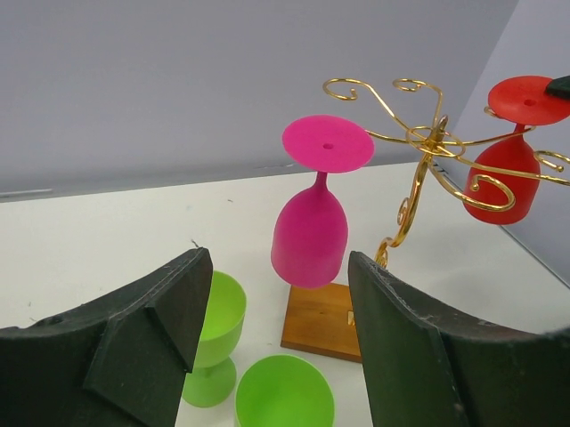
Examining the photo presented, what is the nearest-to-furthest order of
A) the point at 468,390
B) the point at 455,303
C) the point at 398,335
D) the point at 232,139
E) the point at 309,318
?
the point at 468,390, the point at 398,335, the point at 309,318, the point at 455,303, the point at 232,139

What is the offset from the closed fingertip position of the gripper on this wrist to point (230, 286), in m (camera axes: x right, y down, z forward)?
(-0.058, 0.058, 0.223)

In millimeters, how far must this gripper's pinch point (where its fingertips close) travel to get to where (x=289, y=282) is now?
236

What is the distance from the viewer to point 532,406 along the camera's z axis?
0.04 metres

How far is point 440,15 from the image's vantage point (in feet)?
2.38

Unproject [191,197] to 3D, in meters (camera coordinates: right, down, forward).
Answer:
(-0.200, -0.039, 0.720)

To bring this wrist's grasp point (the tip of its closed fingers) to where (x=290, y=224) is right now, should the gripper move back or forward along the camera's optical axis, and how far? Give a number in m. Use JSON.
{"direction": "forward", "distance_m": 0.195}

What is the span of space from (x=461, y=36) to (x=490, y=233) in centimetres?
45.0

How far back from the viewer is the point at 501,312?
601 mm

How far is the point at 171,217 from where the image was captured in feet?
2.19

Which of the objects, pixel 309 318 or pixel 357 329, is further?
pixel 309 318

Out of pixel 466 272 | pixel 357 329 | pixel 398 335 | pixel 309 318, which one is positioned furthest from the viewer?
pixel 466 272

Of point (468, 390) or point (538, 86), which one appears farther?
point (538, 86)

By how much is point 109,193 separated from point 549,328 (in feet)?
2.77

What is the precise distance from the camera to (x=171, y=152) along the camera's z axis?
2.415 ft

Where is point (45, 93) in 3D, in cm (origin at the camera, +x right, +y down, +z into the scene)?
(-40.7, -20.6, 57.7)

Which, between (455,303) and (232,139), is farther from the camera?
(232,139)

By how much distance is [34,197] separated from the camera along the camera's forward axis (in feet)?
2.21

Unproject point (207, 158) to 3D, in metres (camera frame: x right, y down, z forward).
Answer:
(-0.180, -0.130, 0.778)

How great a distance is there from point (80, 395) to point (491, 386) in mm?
68

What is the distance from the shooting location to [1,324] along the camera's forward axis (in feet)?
1.53

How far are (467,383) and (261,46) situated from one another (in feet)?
2.26

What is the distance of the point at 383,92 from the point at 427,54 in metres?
0.12

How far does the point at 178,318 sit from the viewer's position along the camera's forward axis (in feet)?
0.35

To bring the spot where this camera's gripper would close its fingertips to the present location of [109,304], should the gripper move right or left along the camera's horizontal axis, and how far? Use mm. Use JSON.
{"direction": "left", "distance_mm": 40}

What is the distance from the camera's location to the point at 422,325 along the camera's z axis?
0.230 feet

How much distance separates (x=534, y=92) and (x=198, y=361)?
42.7 cm
